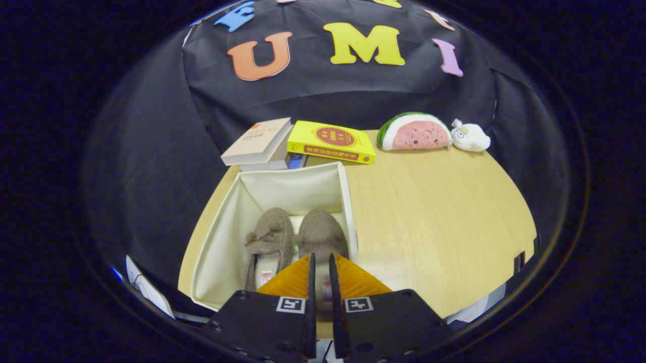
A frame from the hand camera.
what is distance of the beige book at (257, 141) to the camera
Around 45.8 cm

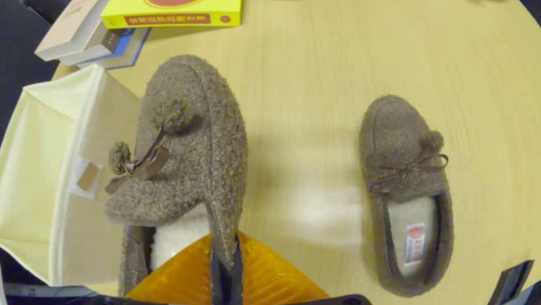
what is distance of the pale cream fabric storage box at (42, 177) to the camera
Around 30.3 cm

